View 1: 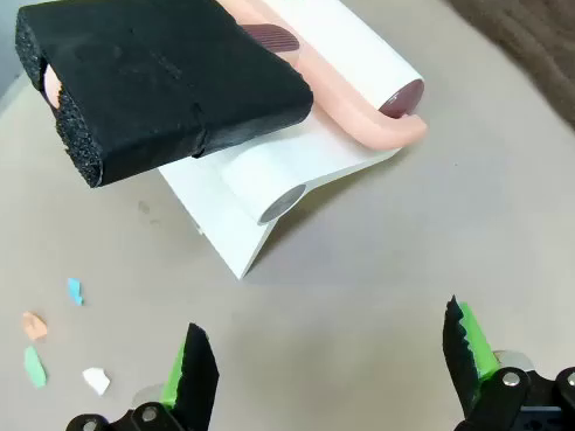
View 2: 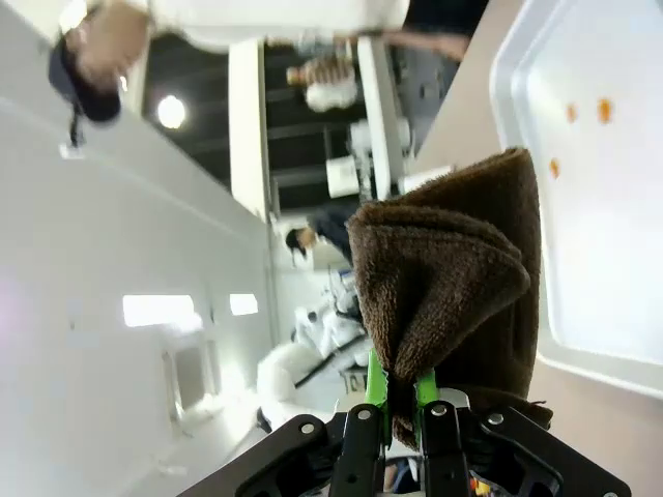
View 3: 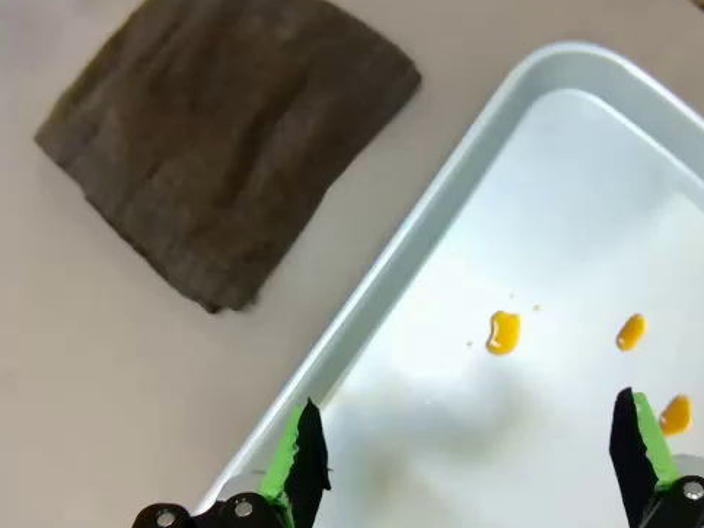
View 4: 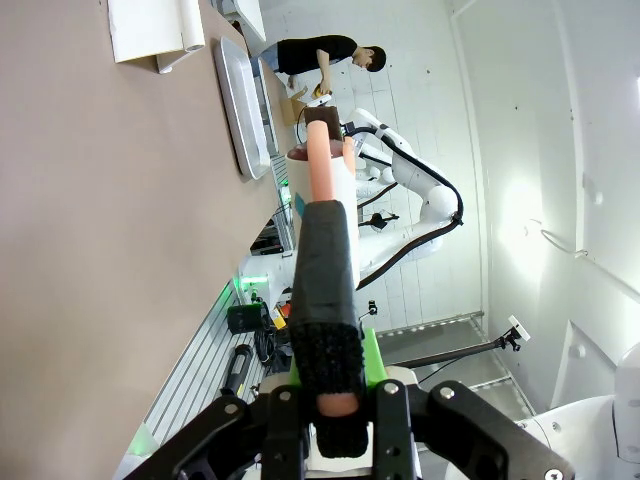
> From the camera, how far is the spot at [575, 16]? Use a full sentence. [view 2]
The camera is separated from the spot at [575, 16] by 23.0 centimetres.
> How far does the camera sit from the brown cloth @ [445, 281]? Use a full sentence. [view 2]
The brown cloth @ [445, 281] lies at roughly 11.4 centimetres from the camera.
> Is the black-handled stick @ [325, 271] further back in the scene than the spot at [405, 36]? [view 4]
nope
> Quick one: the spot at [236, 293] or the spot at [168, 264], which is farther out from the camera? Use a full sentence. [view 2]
Of the spot at [168, 264] and the spot at [236, 293], the more distant from the viewpoint is the spot at [236, 293].
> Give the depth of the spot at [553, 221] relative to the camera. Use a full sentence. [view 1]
The distance between the lens and the spot at [553, 221] is 21.6 centimetres.
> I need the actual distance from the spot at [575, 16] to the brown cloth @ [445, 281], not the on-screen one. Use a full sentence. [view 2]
The 3D distance between the spot at [575, 16] and the brown cloth @ [445, 281] comes to 31.1 centimetres.
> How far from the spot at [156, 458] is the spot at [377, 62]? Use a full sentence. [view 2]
In the real scene, the spot at [377, 62] and the spot at [156, 458] are separated by 295.7 centimetres, point to point.
